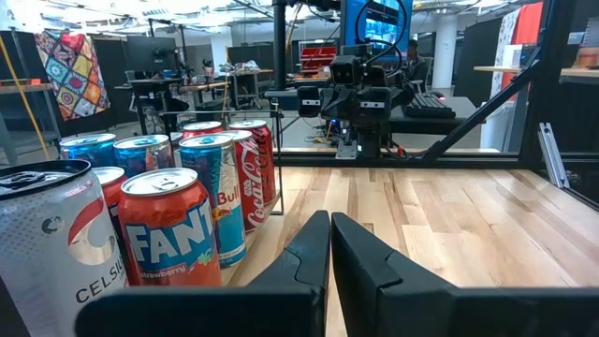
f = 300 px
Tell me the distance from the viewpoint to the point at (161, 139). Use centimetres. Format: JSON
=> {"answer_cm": 31.5}
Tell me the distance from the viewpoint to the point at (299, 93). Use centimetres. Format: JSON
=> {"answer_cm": 62.3}
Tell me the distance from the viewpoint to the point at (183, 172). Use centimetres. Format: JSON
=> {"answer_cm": 24.8}
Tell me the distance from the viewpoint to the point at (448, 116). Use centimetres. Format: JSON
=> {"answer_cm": 97.7}
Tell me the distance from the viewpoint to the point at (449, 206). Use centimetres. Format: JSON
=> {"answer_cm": 53.3}
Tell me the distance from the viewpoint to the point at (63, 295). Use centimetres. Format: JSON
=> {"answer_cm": 14.8}
